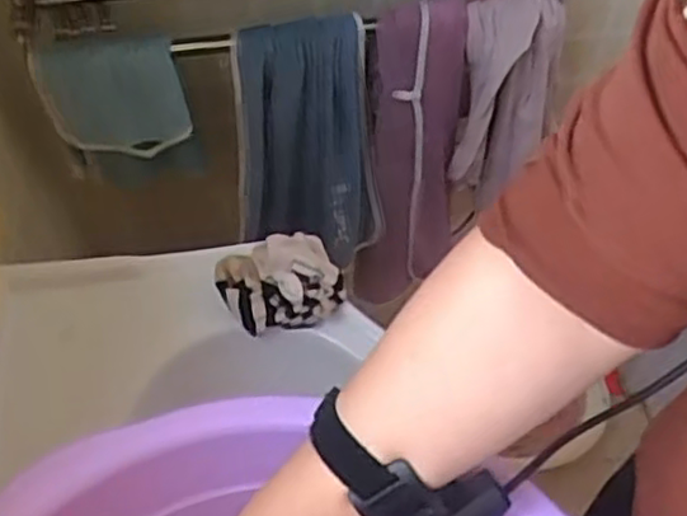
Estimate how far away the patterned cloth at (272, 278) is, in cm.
75.0
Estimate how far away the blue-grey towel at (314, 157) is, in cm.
94.1
